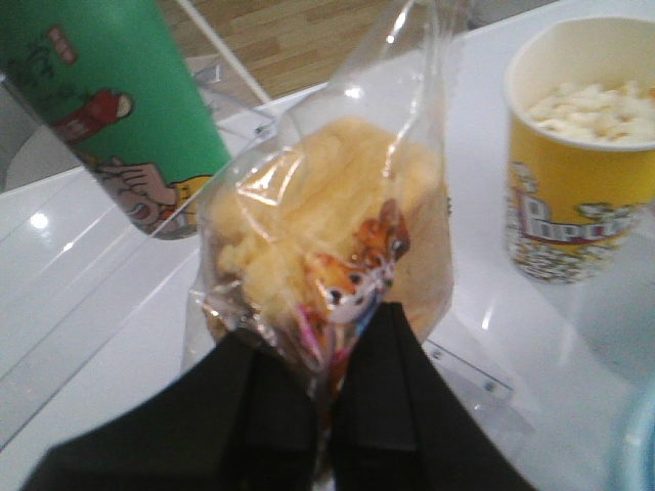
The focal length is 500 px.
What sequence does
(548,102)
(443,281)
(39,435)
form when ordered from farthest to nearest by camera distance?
(39,435) → (548,102) → (443,281)

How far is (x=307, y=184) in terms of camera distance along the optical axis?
115 millimetres

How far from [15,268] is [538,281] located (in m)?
0.538

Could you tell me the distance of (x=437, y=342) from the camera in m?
0.407

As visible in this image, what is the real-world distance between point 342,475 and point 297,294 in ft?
0.099

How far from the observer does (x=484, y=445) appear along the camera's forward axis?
0.235 feet

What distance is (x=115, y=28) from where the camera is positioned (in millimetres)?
183

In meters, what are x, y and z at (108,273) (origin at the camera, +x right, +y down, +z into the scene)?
(-0.229, 0.053, 0.528)

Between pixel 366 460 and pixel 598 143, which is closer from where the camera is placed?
pixel 366 460

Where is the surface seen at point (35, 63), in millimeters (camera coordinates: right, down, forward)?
(-105, -57, 181)

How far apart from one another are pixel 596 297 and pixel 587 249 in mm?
62

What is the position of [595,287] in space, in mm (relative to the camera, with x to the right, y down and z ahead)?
(214, 52, 405)

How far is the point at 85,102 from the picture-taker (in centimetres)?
19.4

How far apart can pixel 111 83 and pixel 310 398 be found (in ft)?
0.516

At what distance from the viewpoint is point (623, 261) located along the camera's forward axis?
0.413 metres

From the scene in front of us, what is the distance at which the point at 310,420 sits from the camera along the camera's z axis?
0.255ft

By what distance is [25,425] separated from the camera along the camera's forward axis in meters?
0.444

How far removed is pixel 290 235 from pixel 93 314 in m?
0.466

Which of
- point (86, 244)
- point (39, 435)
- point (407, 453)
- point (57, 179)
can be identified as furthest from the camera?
point (57, 179)

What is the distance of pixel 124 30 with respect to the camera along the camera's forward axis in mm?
185

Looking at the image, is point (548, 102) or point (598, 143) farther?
point (548, 102)

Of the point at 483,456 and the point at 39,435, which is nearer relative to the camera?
the point at 483,456
